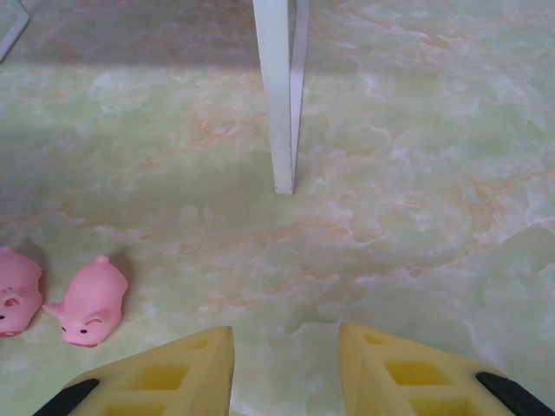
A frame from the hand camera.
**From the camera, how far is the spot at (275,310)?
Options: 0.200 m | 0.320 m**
0.200 m

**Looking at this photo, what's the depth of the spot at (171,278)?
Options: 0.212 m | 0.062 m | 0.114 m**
0.212 m

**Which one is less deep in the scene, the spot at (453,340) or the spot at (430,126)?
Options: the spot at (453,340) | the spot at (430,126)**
the spot at (453,340)

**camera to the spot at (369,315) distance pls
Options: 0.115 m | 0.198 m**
0.198 m

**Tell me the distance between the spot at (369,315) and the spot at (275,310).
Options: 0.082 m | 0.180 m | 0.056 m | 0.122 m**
0.056 m

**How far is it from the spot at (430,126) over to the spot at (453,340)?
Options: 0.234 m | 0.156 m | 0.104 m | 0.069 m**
0.156 m

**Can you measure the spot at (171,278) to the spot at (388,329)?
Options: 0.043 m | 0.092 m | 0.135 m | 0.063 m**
0.135 m

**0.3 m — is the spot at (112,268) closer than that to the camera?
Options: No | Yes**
Yes

